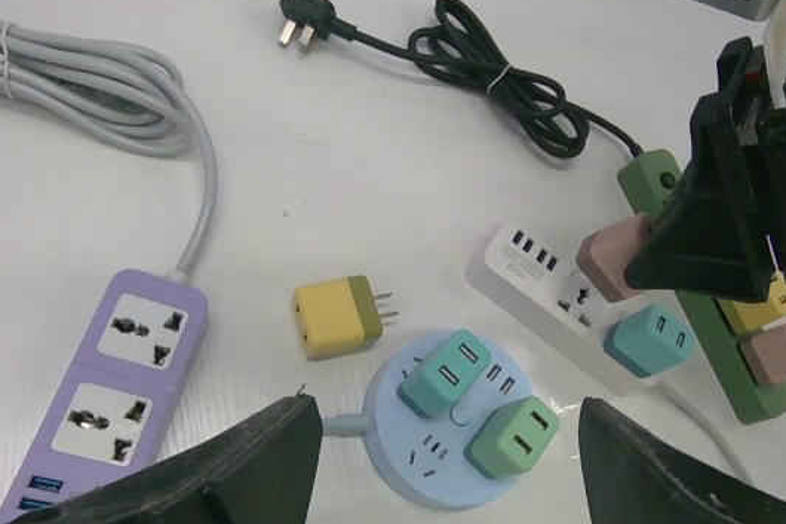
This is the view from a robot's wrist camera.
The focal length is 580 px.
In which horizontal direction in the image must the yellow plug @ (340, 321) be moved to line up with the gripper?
right
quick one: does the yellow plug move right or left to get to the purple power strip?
left
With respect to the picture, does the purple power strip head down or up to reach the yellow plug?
up
